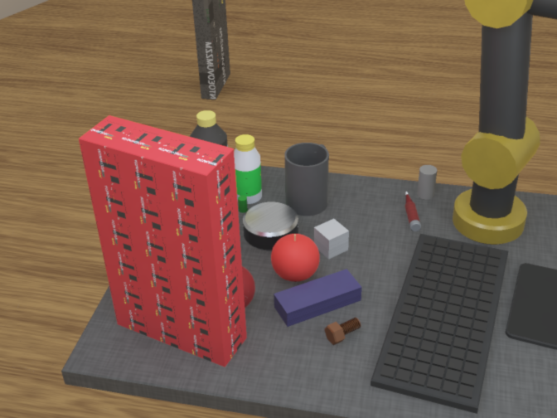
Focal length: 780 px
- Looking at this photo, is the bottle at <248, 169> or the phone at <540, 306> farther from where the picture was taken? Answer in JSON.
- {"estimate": "bottle"}
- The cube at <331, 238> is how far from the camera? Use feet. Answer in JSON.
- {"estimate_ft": 3.7}
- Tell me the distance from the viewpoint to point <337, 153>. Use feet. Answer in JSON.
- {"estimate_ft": 8.8}
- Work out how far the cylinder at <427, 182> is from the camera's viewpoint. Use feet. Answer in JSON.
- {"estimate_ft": 4.1}
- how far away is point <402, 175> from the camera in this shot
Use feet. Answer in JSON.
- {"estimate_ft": 8.4}
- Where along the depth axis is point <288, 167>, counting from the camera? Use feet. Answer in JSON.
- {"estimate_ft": 4.0}
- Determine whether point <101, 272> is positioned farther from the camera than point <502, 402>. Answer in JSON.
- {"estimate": true}
